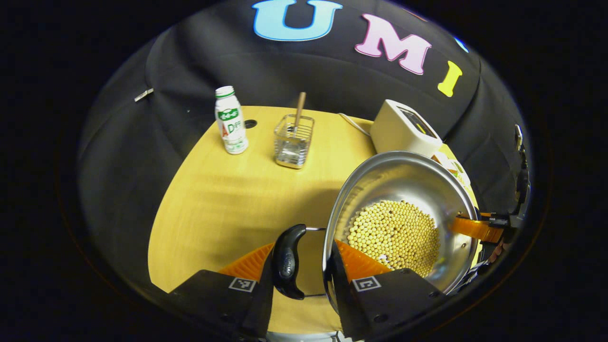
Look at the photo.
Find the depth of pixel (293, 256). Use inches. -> Depth: 4.2 in.
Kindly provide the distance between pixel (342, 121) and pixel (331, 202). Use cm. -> Estimated: 38.8 cm.
